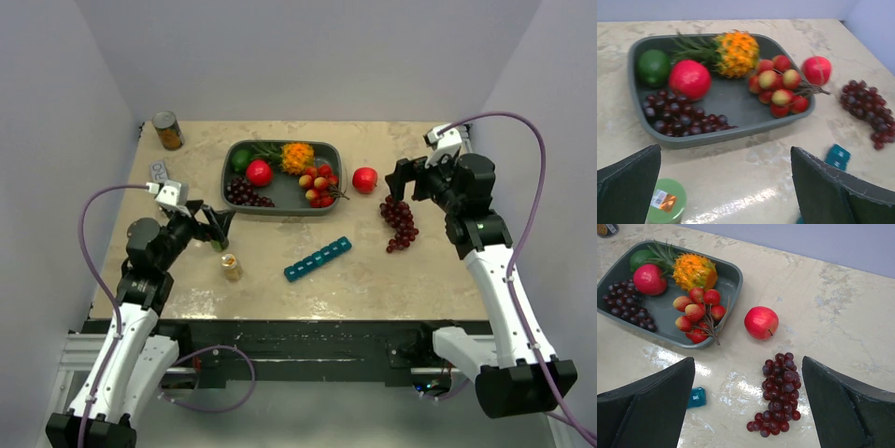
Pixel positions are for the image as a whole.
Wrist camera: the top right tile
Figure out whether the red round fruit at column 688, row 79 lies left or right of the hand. left
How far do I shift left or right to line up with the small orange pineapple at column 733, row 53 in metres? 0.003 right
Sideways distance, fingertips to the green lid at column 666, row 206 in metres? 0.068 left
